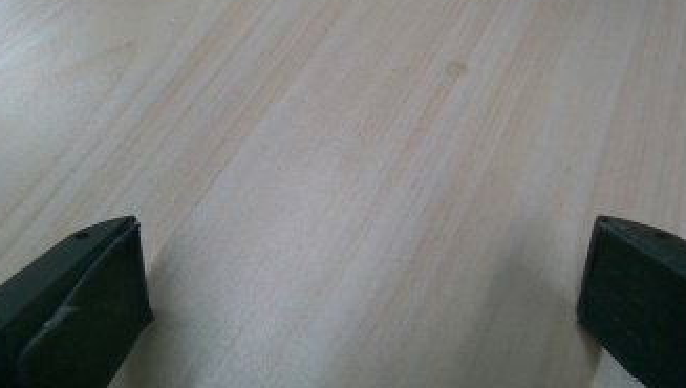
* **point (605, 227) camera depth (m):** 0.079
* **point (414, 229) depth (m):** 0.107
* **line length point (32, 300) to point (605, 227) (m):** 0.088
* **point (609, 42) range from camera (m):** 0.139
